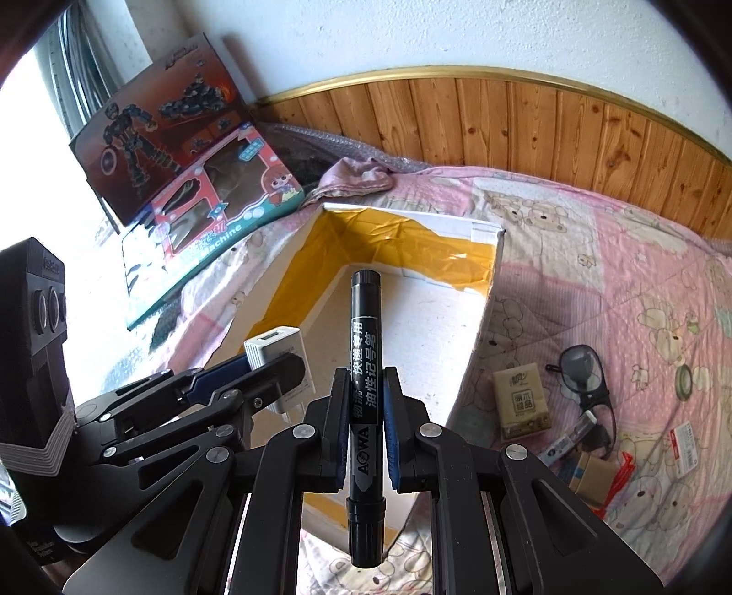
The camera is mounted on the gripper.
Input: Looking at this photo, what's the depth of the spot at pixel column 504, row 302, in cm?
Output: 33.5cm
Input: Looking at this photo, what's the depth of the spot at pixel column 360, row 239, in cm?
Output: 37.0cm
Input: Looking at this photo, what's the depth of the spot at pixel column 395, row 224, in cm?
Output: 32.0cm
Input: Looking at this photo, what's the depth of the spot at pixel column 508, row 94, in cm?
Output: 34.1cm
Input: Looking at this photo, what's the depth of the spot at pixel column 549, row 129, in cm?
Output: 35.0cm
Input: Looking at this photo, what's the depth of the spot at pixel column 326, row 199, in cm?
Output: 54.4cm
